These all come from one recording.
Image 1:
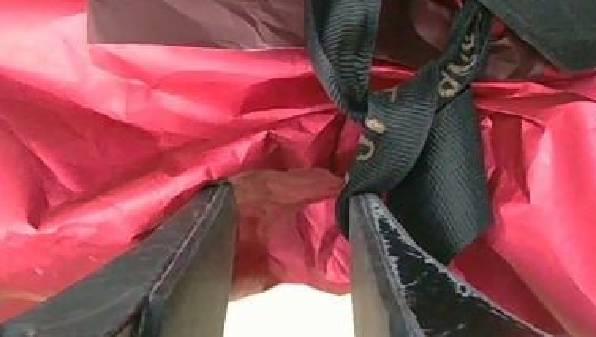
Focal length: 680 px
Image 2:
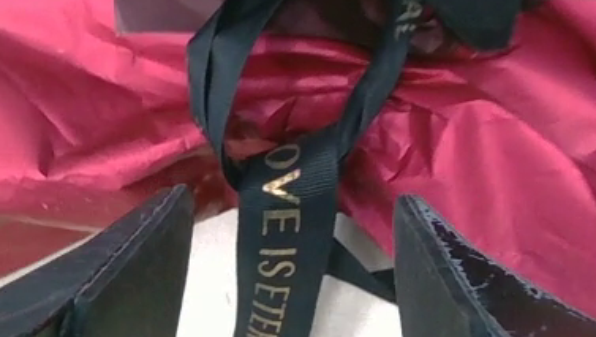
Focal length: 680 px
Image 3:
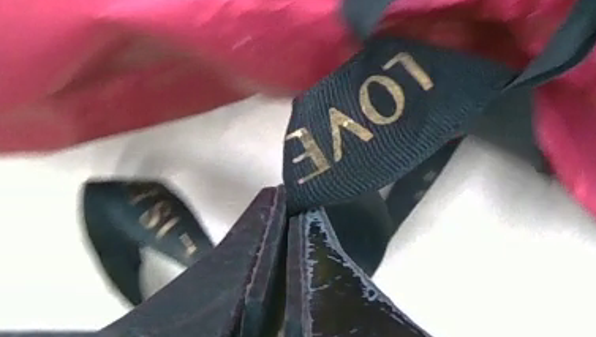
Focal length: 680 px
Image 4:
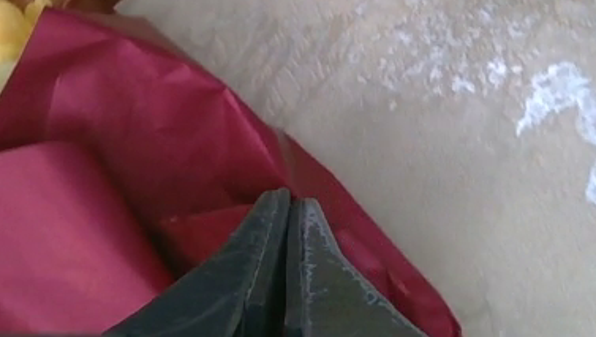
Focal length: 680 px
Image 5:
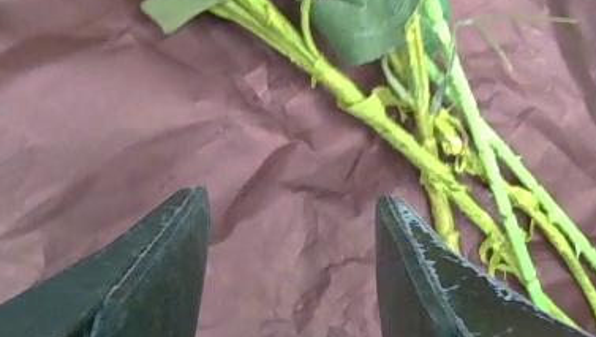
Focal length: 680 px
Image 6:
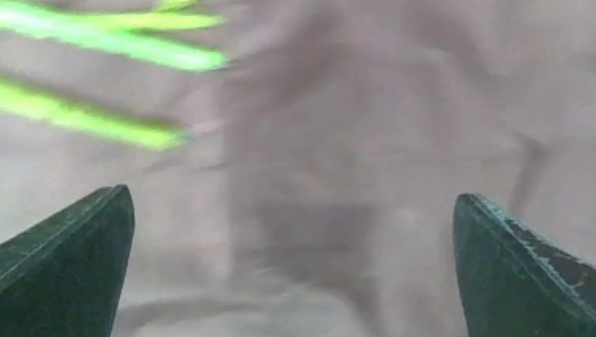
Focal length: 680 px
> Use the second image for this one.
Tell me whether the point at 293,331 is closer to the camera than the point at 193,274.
yes
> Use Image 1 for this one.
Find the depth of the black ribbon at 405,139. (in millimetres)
approx. 138 millimeters
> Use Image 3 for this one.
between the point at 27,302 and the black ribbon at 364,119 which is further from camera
the point at 27,302
